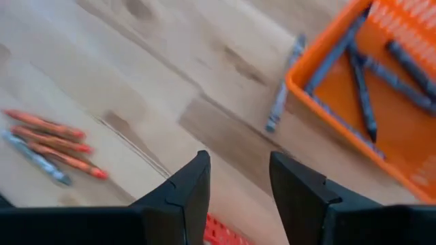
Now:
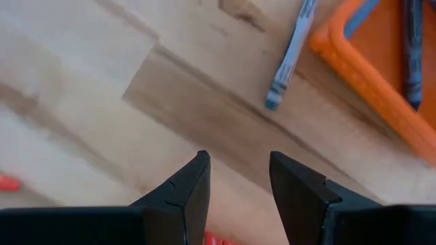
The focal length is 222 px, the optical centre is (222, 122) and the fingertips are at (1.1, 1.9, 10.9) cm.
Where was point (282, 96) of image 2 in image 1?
[277, 124]
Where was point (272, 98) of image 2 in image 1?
[271, 125]
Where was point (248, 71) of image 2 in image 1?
[255, 108]
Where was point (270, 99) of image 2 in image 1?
[269, 125]
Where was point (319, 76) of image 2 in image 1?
[302, 111]
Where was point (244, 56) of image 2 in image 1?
[253, 99]
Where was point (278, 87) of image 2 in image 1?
[274, 118]
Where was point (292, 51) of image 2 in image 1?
[281, 95]
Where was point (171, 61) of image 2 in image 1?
[208, 101]
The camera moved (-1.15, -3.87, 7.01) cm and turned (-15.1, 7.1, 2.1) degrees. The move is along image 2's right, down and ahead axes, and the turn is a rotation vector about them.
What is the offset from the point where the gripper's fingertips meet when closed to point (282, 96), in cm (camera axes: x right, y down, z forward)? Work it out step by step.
Same point in image 1: (277, 124)
Lens distortion: small
Without the rotation = (277, 124) rotated by (15.1, -7.1, -2.1) degrees = (249, 63)
Parallax in x = 249 - 282 = -33 px
Pixels from centre = 249 - 222 = 27 px
Depth = (focal length * move right - pixels from centre * move ahead) / parallax = (222 * (-1.15) - 27 * 7.01) / (-33) = (-255.3 - 189.27) / (-33) = -444.57 / (-33) = 13.5 cm
Right of the camera = (x - centre x) * depth / focal length = (282 - 222) * 13.5 / 222 = 3.6 cm
Down from the camera = (y - centre y) * depth / focal length = (96 - 122) * 13.5 / 222 = -1.6 cm
Offset = (right, down, depth) - fingertips = (3.6, -1.6, 13.5) - (1.1, 1.9, 10.9) = (2.5, -3.5, 2.6) cm
Between the fingers? no
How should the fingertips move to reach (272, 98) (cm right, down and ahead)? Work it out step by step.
Same point in image 1: (271, 125)
Lens distortion: small
Without the rotation = (271, 125) rotated by (15.1, -7.1, -2.1) degrees = (243, 64)
Parallax in y = 64 - 98 = -34 px
Pixels from centre = 64 - 122 = -58 px
Depth = (focal length * move down - pixels from centre * move ahead) / parallax = (222 * (-3.87) - (-58) * 7.01) / (-34) = (-859.14 - (-406.58)) / (-34) = -452.56 / (-34) = 13.3 cm
Right of the camera = (x - centre x) * depth / focal length = (272 - 222) * 13.3 / 222 = 3.0 cm
Down from the camera = (y - centre y) * depth / focal length = (98 - 122) * 13.3 / 222 = -1.4 cm
Offset = (right, down, depth) - fingertips = (3.0, -1.4, 13.3) - (1.1, 1.9, 10.9) = (1.9, -3.3, 2.4) cm
Between the fingers? no
